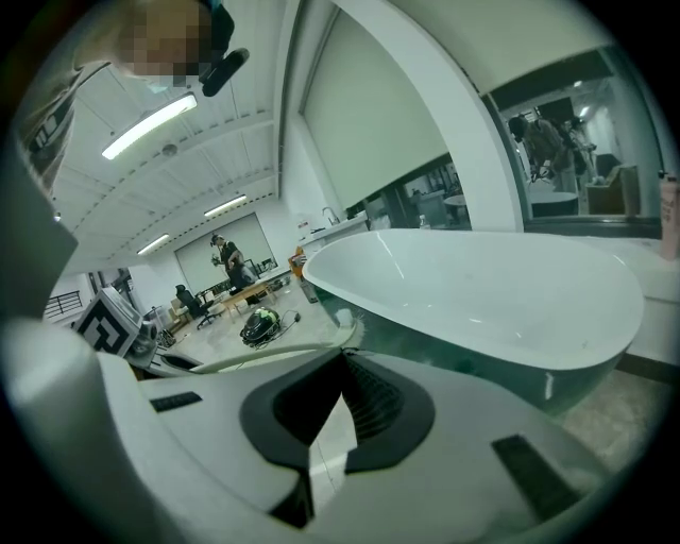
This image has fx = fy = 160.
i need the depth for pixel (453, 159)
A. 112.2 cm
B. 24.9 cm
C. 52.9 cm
C.
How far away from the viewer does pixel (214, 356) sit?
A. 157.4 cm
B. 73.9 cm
A.
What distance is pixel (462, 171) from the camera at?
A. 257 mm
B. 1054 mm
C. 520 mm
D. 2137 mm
C.
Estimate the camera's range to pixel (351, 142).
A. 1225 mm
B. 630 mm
A.
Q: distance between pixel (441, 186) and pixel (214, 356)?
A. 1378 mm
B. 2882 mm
B.
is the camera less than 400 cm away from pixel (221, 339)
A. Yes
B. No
A.
